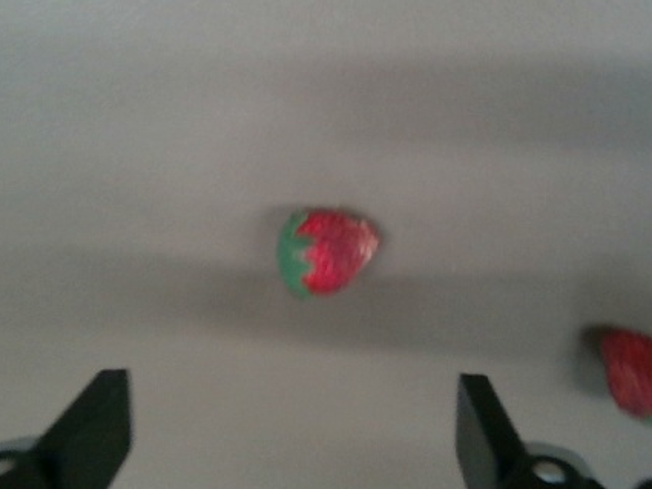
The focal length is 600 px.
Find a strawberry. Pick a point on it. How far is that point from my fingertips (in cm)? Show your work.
Where the fingertips would meet: pixel (299, 388), depth ≈ 16.4 cm
Strawberry: pixel (326, 246), depth ≈ 20.6 cm
Forward = object depth - fingertip depth = 20.6 - 16.4 = 4.2 cm
Right of the fingertips ≈ 0.7 cm
Down from the fingertips ≈ -3.4 cm
Total distance = √(forward² + right² + down²) = √(4.2² + 0.7² + (-3.4)²) = 5.4 cm
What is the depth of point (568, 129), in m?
0.213
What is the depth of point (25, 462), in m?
0.106
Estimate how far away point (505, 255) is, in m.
0.227
